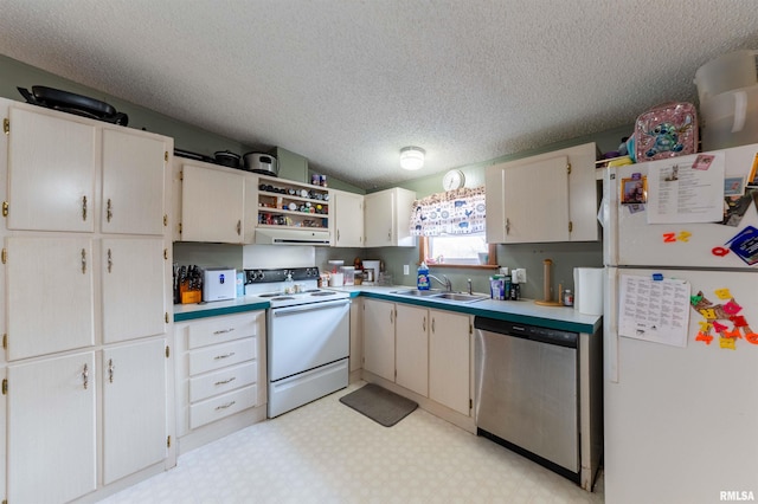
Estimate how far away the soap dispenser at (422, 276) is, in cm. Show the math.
Opposite edges: (423, 262), (423, 290)
True size ≈ 31.1 cm
Apparent size = 290 - 262 = 28 px
Focal length ≈ 280 px
Distance = focal length × true size / apparent size = 280 × 31.1 / 28 = 311.0 cm
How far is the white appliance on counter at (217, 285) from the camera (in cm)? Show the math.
Opposite edges: (202, 286), (236, 286)
True size ≈ 29.1 cm
Apparent size = 236 - 202 = 34 px
Distance = focal length × true size / apparent size = 280 × 29.1 / 34 = 239.6 cm
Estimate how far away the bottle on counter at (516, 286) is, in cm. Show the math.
Opposite edges: (515, 269), (515, 300)
True size ≈ 27.6 cm
Apparent size = 300 - 269 = 31 px
Distance = focal length × true size / apparent size = 280 × 27.6 / 31 = 249.3 cm
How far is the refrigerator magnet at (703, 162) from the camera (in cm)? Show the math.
Opposite edges: (691, 168), (715, 155)
True size ≈ 11.2 cm
Apparent size = √((715 - 691)² + (168 - 155)²) = 27 px
Distance = focal length × true size / apparent size = 280 × 11.2 / 27 = 116.1 cm
